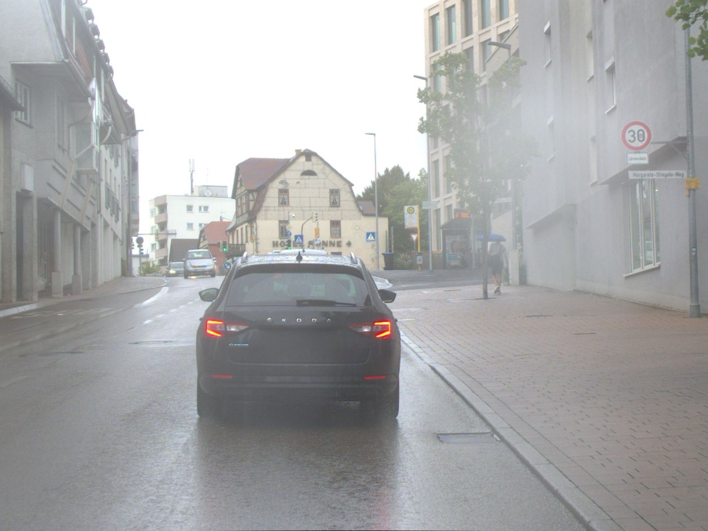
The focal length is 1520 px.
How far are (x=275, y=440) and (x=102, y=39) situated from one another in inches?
1908

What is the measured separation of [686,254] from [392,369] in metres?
20.3

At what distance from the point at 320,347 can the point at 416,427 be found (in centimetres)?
104

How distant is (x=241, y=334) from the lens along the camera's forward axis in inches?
479

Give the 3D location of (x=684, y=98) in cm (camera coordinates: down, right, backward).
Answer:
(-329, 658, -3021)

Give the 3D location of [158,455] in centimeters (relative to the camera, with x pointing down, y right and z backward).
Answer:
(140, -145, -1122)

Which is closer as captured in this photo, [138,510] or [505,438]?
[138,510]

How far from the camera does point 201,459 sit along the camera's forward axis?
36.3 feet

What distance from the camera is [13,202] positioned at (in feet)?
151

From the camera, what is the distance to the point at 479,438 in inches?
501

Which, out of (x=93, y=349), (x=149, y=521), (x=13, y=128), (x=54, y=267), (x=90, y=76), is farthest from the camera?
(x=54, y=267)

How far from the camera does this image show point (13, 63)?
4731 centimetres

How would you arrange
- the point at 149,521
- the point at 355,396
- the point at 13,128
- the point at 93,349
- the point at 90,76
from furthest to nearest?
the point at 90,76 → the point at 13,128 → the point at 93,349 → the point at 355,396 → the point at 149,521

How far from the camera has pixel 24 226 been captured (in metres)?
47.0

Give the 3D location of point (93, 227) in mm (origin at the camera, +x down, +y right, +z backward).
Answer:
(-1449, -10035, -58287)

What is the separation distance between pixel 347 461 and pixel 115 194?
5398 centimetres

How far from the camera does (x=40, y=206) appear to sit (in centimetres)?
4925

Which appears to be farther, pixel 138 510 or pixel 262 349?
pixel 262 349

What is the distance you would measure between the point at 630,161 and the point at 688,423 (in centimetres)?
2342

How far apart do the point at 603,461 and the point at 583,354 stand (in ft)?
33.9

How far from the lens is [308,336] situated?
12128mm

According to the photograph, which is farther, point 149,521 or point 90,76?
point 90,76

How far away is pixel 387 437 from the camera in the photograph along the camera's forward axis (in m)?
12.1
